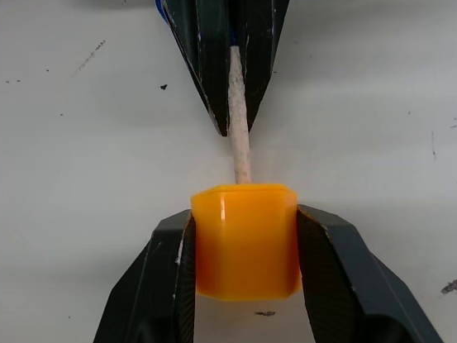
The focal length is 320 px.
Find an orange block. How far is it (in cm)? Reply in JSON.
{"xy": [245, 221], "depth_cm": 8.6}
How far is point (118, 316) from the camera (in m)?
0.061
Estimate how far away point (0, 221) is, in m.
0.112
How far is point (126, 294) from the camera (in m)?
0.064
